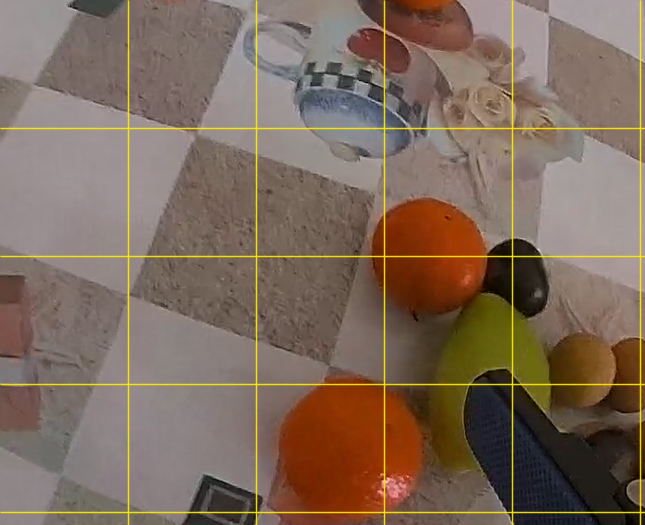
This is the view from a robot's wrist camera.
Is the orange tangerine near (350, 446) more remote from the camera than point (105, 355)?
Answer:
No
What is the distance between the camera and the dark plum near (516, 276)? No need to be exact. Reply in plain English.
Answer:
That's 18 centimetres.
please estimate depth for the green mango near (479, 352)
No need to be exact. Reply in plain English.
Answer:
Roughly 16 centimetres from the viewpoint.
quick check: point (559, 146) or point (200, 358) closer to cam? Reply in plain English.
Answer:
That would be point (200, 358).
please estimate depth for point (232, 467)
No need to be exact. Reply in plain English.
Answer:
Roughly 16 centimetres.
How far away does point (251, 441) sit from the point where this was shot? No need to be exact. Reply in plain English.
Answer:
17 centimetres, roughly.
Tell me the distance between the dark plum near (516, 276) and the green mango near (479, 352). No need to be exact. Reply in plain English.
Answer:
Close to 4 centimetres.
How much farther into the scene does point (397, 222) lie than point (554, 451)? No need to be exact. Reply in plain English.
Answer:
Around 9 centimetres, I think.
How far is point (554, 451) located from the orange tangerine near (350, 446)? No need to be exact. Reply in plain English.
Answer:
Roughly 7 centimetres.
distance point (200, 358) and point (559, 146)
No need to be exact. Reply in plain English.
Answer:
They're about 17 centimetres apart.
